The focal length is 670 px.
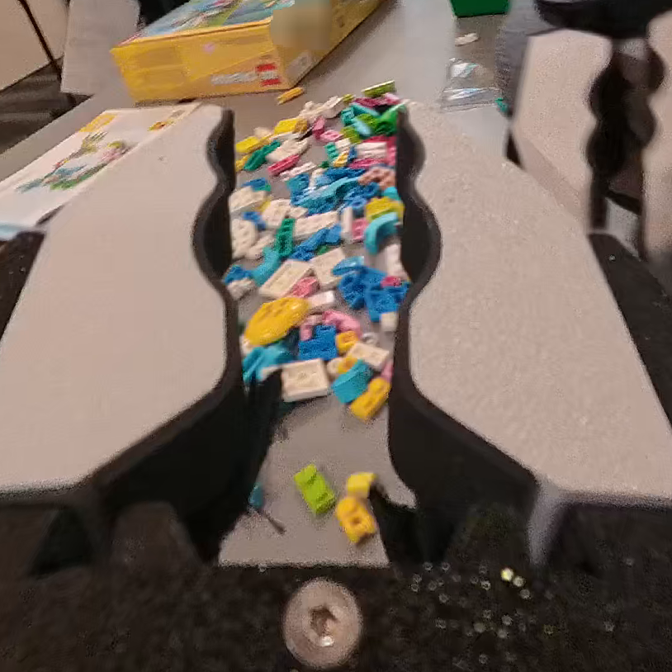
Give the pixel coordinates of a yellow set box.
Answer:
(252, 30)

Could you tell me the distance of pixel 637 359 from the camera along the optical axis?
0.080 m

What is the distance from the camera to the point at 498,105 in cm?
40.6

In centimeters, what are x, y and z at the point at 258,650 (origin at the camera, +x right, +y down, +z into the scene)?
(-0.6, 2.1, 5.6)

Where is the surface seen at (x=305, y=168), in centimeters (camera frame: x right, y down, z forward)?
(-1.9, -10.9, 41.0)

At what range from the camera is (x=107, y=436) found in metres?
0.071

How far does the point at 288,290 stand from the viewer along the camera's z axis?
12.62 inches

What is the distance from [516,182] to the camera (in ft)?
0.338

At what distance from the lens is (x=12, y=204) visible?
481mm

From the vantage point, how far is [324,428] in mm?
260

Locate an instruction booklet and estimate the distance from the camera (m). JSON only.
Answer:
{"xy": [72, 167], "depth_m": 0.523}

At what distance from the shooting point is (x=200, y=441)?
0.244 ft
